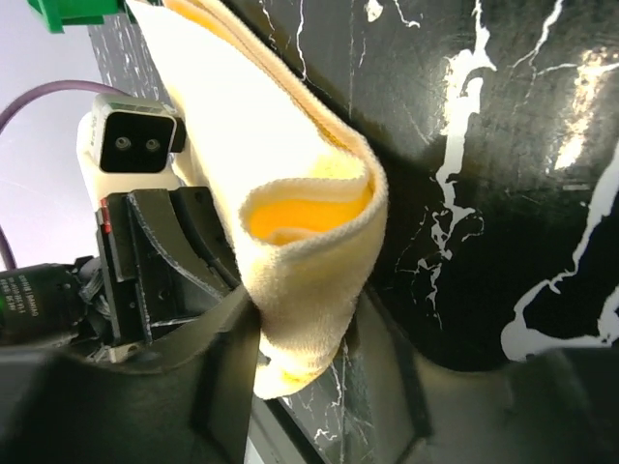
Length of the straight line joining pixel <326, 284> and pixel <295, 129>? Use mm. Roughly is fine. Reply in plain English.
I'd say 60 mm.
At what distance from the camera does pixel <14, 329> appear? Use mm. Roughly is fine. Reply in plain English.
It's roughly 229 mm from the lens.
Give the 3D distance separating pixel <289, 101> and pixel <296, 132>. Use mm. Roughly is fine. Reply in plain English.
My estimate is 12 mm.
